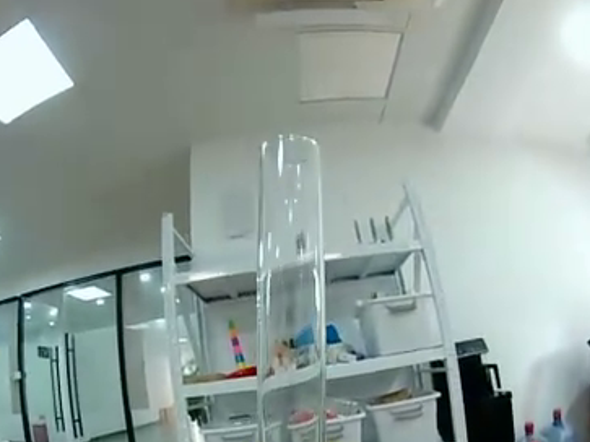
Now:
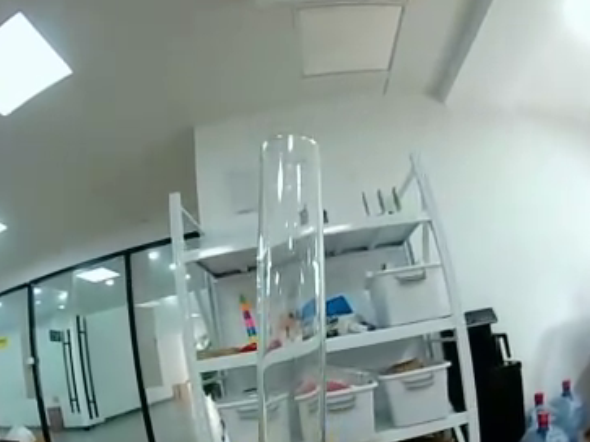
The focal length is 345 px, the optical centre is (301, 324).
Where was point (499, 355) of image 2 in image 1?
[489, 385]
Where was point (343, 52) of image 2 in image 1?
[341, 79]
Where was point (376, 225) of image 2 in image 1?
[367, 253]
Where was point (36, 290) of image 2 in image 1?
[27, 304]
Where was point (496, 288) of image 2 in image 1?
[487, 318]
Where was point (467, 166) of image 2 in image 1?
[460, 196]
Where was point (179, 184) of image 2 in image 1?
[173, 205]
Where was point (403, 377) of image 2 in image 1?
[392, 408]
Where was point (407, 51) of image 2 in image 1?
[404, 79]
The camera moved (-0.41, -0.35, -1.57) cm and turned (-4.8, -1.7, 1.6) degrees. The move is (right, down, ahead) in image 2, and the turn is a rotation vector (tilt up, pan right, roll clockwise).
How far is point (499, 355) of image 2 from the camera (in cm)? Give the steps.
Same point in image 1: (489, 385)
Lens distortion: too large to triangulate
Depth by eye ~ 161.5 cm
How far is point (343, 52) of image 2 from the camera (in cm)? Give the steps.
Same point in image 1: (341, 79)
Lens distortion: too large to triangulate
Depth by eye ~ 153.7 cm
